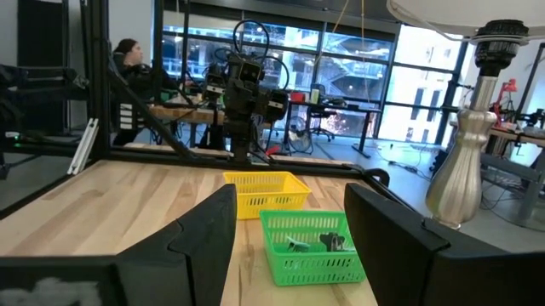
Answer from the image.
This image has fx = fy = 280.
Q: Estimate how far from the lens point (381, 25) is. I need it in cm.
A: 440.1
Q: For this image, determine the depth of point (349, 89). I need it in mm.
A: 4590
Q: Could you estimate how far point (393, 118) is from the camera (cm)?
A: 462.9
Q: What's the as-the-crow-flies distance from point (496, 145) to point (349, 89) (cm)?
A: 213.0
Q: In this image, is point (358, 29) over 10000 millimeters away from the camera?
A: no
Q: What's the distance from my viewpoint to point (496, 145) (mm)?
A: 3334
